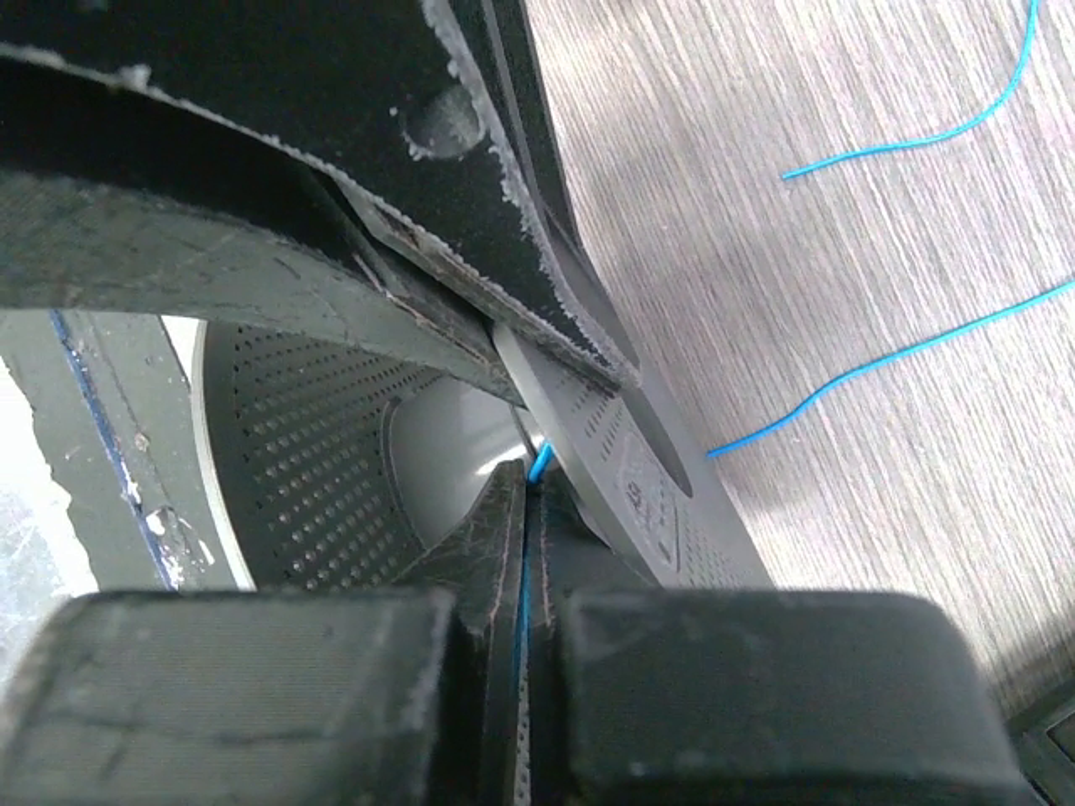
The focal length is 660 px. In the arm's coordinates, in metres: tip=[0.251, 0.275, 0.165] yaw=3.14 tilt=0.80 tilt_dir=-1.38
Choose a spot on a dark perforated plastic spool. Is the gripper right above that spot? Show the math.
Dark perforated plastic spool: pixel (289, 444)
Going straight down, the gripper lands at: (600, 413)
Offset right in the picture: about -0.052 m
Offset up in the picture: about 0.008 m (measured in the arm's xy plane; from this camera angle, the point appears below the landing spot)
Picture right, in the arm's axes = (cos(yaw), sin(yaw)) = (cos(3.14), sin(3.14)) = (-1.000, 0.002)
Picture up, in the arm's axes = (-sin(yaw), cos(yaw)) = (-0.002, -1.000)
Move = offset right * picture right + offset up * picture up = -0.052 * (-1.000, 0.002) + 0.008 * (-0.002, -1.000) = (0.052, -0.008) m
Goal = tip + move = (0.251, 0.275) + (0.052, -0.008) = (0.303, 0.267) m
Length of the move = sqrt(0.052^2 + (-0.008)^2) = 0.053 m
Lined up (within 0.02 m)? 0.053 >= 0.02, so no
